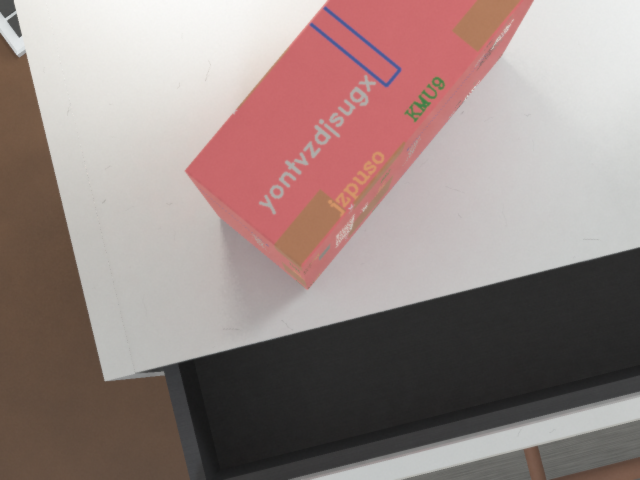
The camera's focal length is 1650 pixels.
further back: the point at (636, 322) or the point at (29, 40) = the point at (636, 322)
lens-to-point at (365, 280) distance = 0.809m
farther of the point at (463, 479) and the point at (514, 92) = the point at (463, 479)
